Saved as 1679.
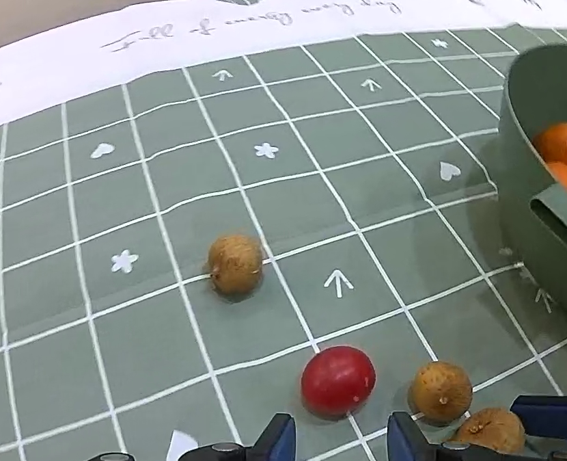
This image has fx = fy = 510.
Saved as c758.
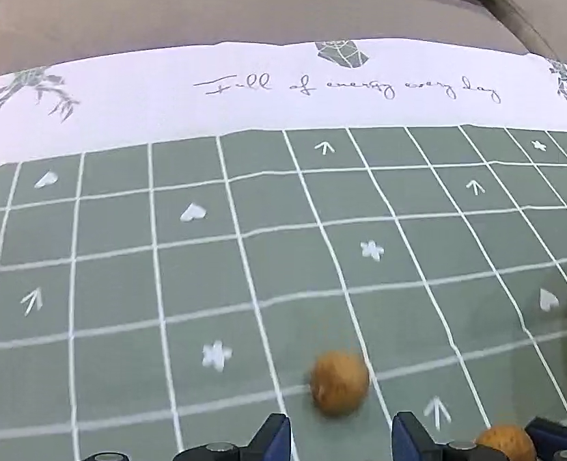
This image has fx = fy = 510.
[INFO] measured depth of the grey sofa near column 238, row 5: 51 cm
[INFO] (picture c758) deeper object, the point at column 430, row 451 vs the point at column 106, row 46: the point at column 106, row 46
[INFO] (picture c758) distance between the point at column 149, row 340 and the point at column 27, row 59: 36 cm
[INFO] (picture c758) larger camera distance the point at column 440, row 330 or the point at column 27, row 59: the point at column 27, row 59
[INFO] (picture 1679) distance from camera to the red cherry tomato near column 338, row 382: 19 cm
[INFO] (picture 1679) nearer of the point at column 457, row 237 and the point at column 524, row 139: the point at column 524, row 139
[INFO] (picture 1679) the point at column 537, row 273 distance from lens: 22 cm
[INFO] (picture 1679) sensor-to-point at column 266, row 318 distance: 23 cm
